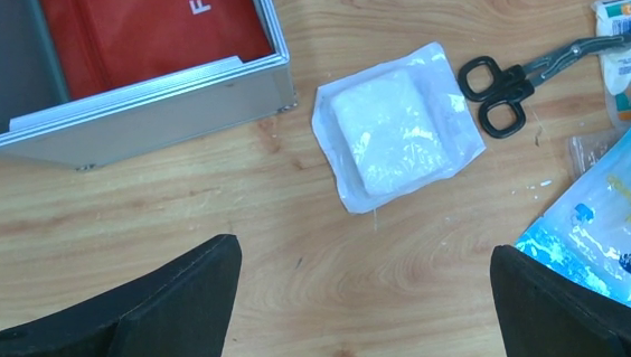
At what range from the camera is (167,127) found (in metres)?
0.295

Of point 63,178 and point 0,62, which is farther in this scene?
point 63,178

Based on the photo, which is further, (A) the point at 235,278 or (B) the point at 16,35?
(B) the point at 16,35

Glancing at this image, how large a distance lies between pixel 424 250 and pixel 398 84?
0.121m

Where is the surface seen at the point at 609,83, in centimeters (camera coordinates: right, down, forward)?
(22.5, -7.3, 34.9)

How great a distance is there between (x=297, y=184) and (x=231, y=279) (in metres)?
0.208

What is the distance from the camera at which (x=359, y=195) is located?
13.52 inches

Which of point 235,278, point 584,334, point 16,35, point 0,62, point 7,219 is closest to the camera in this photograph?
point 584,334

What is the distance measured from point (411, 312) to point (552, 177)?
14.7cm

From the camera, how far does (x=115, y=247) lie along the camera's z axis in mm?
348

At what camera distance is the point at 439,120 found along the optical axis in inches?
13.54

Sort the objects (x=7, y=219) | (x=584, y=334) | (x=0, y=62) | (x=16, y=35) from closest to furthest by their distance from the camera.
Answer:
(x=584, y=334)
(x=0, y=62)
(x=16, y=35)
(x=7, y=219)

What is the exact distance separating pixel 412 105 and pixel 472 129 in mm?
50

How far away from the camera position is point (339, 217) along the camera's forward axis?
34.8 cm

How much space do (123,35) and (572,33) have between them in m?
0.324

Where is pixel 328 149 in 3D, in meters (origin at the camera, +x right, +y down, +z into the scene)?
(0.010, -0.020, 0.344)

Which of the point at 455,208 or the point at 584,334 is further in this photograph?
the point at 455,208

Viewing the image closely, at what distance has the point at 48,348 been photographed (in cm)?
6.6

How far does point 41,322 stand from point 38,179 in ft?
0.990

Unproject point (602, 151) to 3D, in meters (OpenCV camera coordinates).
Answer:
(0.218, -0.021, 0.345)

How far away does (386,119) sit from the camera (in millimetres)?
336

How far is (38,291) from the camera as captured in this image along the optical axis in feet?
1.139

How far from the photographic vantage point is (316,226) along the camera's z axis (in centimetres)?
34.8
